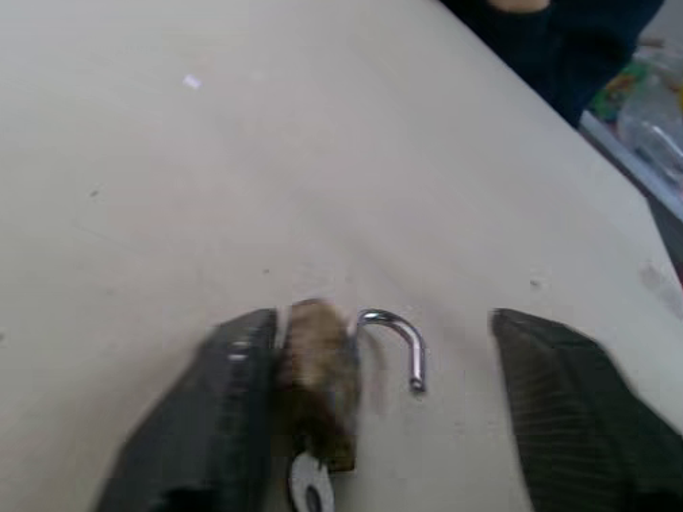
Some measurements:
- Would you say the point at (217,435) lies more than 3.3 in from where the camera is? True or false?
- false
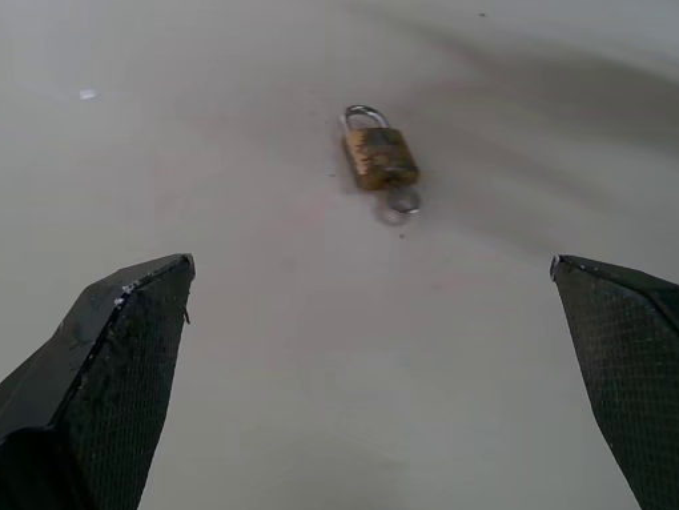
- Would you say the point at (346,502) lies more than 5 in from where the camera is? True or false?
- false
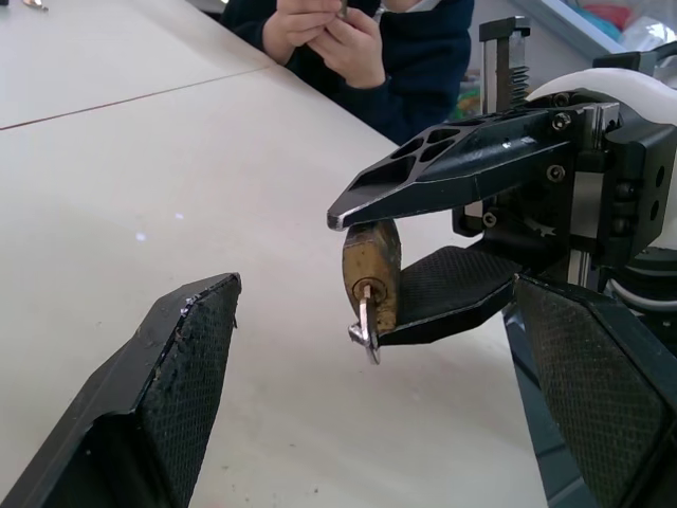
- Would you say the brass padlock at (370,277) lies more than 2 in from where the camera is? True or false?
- true
